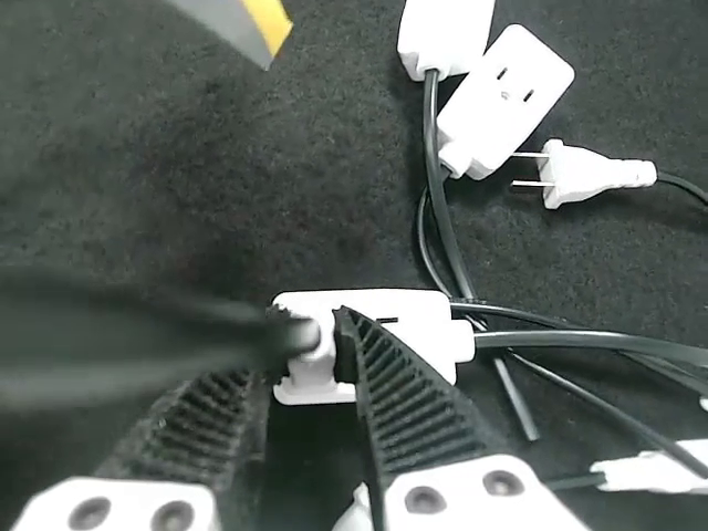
What is the depth value of the socket block at <410, 328>?
Answer:
~130 mm.
Find the distance between the point at <201, 460> and the camera.
Answer:
~83 mm.
Distance, the point at <552, 85> to the socket block at <410, 328>?
Answer:
~104 mm.
What distance separates the point at <674, 37> from the point at <276, 332>?
Answer:
~230 mm.
